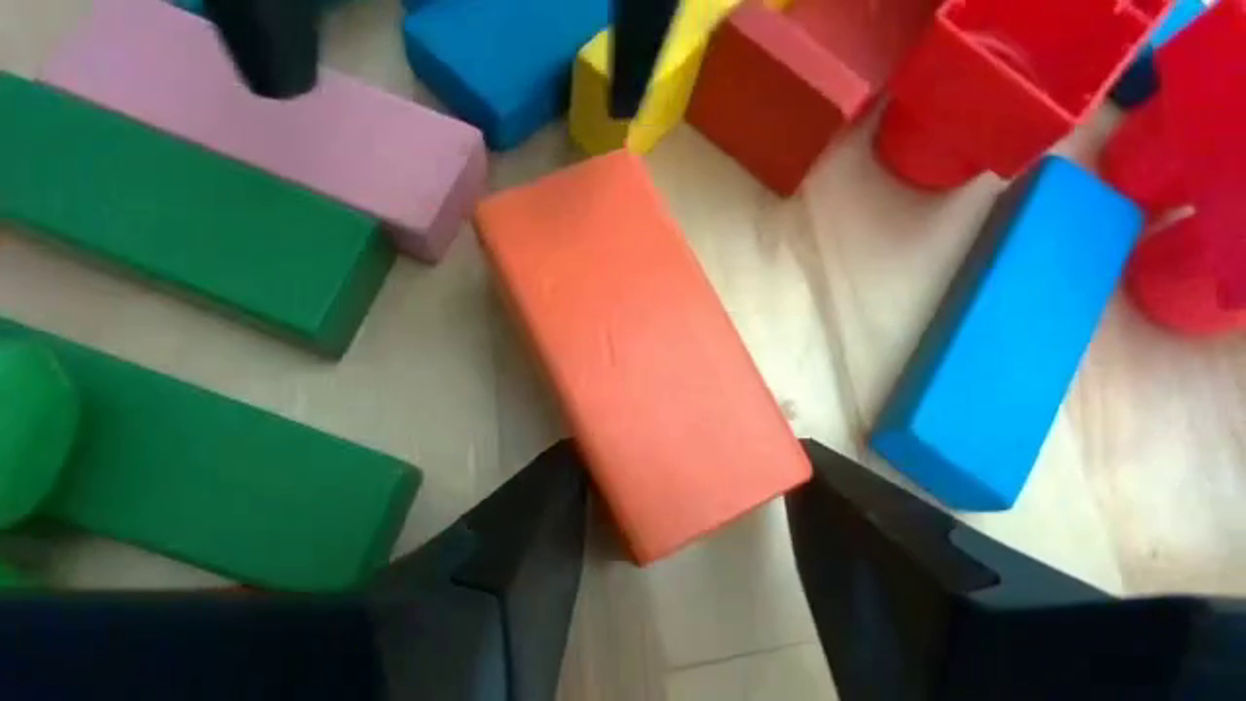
If a cloth were dragged sideways across the view toward the left, which would be the final one it met, the green block near (119, 191) or the orange block near (690, 448)?
The green block.
A box must be placed so both the orange block near (690, 448) and the green block near (119, 191) are to its left in the image. Which one should it sit just beside, the green block near (119, 191) or the orange block near (690, 448)?
The orange block.
